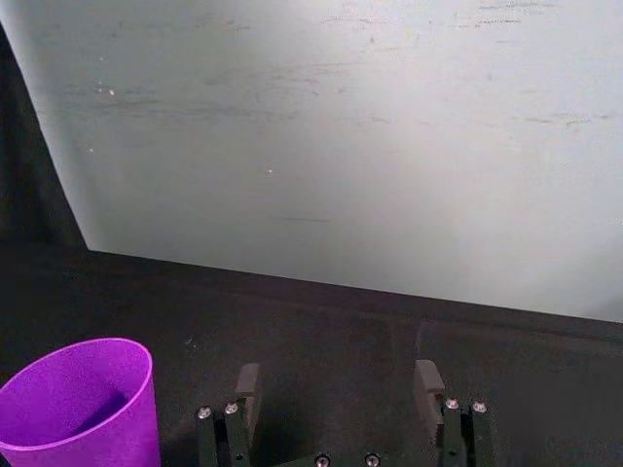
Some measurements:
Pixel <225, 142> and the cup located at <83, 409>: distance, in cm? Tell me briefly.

The direct distance between pixel <225, 142> and the cup located at <83, 409> works out to 58 cm.

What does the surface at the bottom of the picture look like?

A plain dark, nearly black surface

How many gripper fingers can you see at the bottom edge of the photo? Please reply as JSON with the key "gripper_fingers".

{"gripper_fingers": 2}

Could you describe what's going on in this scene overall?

A robot gripper with two dark fingers reaches in from the bottom of the view, over a dark surface. A bright purple, open-topped container stands at the lower left, partly cut off by the frame. Behind it all is a large, pale grey panel with scuffs and small marks on it.

